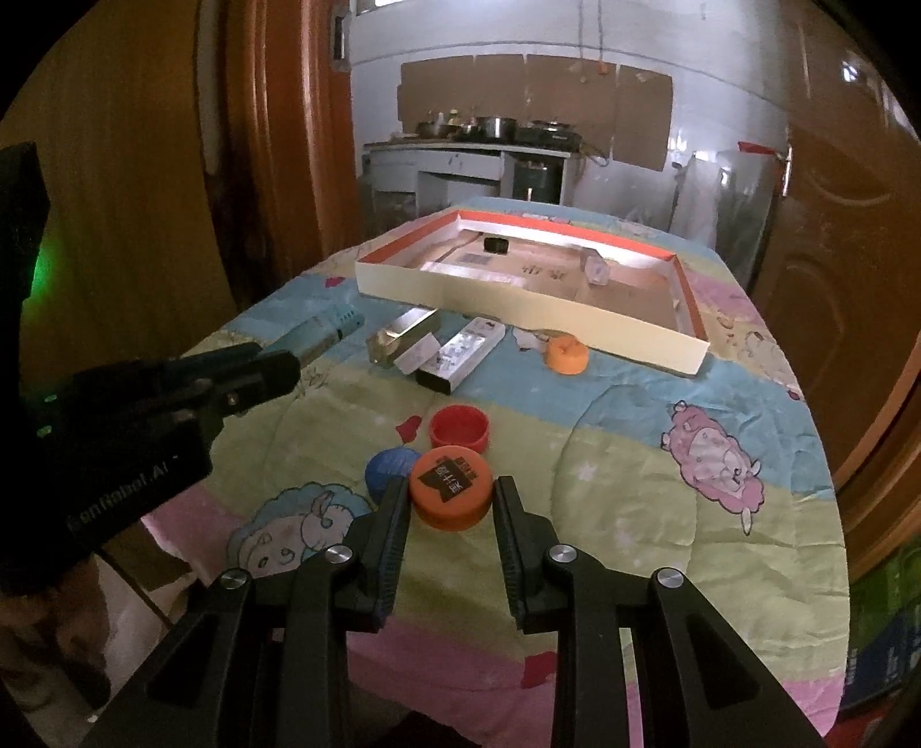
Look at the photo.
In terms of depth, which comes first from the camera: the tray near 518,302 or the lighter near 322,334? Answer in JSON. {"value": "lighter"}
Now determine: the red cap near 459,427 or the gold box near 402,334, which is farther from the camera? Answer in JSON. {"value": "gold box"}
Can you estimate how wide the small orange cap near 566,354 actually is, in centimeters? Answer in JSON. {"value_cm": 3.1}
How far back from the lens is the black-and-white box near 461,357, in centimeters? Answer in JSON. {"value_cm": 22.5}
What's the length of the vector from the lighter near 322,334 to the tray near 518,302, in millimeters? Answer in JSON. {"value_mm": 150}
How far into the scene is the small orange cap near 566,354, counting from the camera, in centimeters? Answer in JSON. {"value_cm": 22.6}
